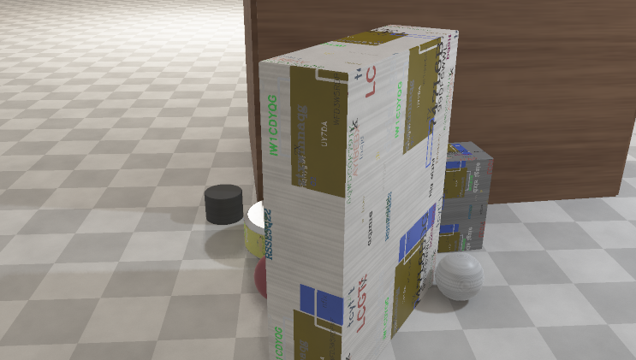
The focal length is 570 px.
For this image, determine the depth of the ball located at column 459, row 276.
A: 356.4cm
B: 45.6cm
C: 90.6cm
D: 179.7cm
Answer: B
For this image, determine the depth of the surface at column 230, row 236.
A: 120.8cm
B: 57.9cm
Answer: B
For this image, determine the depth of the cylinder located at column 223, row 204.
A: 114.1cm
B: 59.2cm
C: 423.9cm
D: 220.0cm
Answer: B
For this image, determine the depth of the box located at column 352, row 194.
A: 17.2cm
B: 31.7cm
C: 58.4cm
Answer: B
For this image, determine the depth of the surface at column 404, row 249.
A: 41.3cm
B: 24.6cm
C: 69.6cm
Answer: A
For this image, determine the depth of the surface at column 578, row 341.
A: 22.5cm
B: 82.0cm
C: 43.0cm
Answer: C
